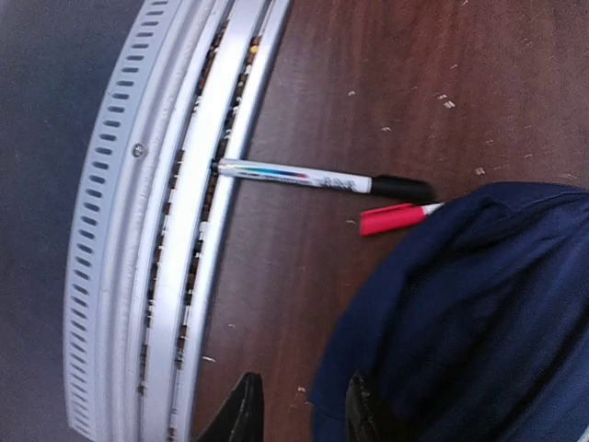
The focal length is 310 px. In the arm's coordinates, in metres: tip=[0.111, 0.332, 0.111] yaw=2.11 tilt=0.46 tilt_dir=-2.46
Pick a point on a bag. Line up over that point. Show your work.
Bag: pixel (479, 322)
Spot straight below the gripper: (314, 310)
Error right in the picture ≈ 0.079 m
Error up in the picture ≈ 0.006 m, ignoring height (the point only appears below the landing spot because of the viewpoint)
Picture right, in the arm's axes = (cos(yaw), sin(yaw)) = (cos(2.11), sin(2.11)) = (-0.513, 0.858)
Picture up, in the arm's axes = (-sin(yaw), cos(yaw)) = (-0.858, -0.513)
Move = error right × picture right + error up × picture up = 0.079 × (-0.513, 0.858) + 0.006 × (-0.858, -0.513) = (-0.046, 0.065) m
Goal = tip + move = (0.111, 0.332) + (-0.046, 0.065) = (0.065, 0.397) m
Distance to move = √((-0.046)² + 0.065²) = 0.080 m
Lined up before moving (within 0.02 m)? 0.080 ≥ 0.02, so no
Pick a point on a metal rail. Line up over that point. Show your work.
Metal rail: pixel (166, 230)
Spot straight below the gripper: (314, 310)
Error right in the picture ≈ -0.101 m
Error up in the picture ≈ 0.053 m
Picture right, in the arm's axes = (cos(yaw), sin(yaw)) = (cos(2.11), sin(2.11)) = (-0.513, 0.858)
Picture up, in the arm's axes = (-sin(yaw), cos(yaw)) = (-0.858, -0.513)
Move = error right × picture right + error up × picture up = -0.101 × (-0.513, 0.858) + 0.053 × (-0.858, -0.513) = (0.006, -0.114) m
Goal = tip + move = (0.111, 0.332) + (0.006, -0.114) = (0.117, 0.218) m
Distance to move = √(0.006² + (-0.114)²) = 0.114 m
Lined up before moving (within 0.02 m)? 0.114 ≥ 0.02, so no
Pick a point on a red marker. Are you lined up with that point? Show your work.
Red marker: pixel (392, 218)
Spot straight below the gripper: (314, 310)
Error right in the picture ≈ 0.048 m
Error up in the picture ≈ 0.057 m
Picture right, in the arm's axes = (cos(yaw), sin(yaw)) = (cos(2.11), sin(2.11)) = (-0.513, 0.858)
Picture up, in the arm's axes = (-sin(yaw), cos(yaw)) = (-0.858, -0.513)
Move = error right × picture right + error up × picture up = 0.048 × (-0.513, 0.858) + 0.057 × (-0.858, -0.513) = (-0.074, 0.012) m
Goal = tip + move = (0.111, 0.332) + (-0.074, 0.012) = (0.037, 0.344) m
Distance to move = √((-0.074)² + 0.012²) = 0.075 m
Lined up (within 0.02 m)? 0.075 ≥ 0.02, so no
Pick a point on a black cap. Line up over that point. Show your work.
Black cap: pixel (402, 189)
Spot straight below the gripper: (314, 310)
Error right in the picture ≈ 0.056 m
Error up in the picture ≈ 0.076 m
Picture right, in the arm's axes = (cos(yaw), sin(yaw)) = (cos(2.11), sin(2.11)) = (-0.513, 0.858)
Picture up, in the arm's axes = (-sin(yaw), cos(yaw)) = (-0.858, -0.513)
Move = error right × picture right + error up × picture up = 0.056 × (-0.513, 0.858) + 0.076 × (-0.858, -0.513) = (-0.094, 0.009) m
Goal = tip + move = (0.111, 0.332) + (-0.094, 0.009) = (0.017, 0.341) m
Distance to move = √((-0.094)² + 0.009²) = 0.094 m
Lined up before moving (within 0.02 m)? 0.094 ≥ 0.02, so no
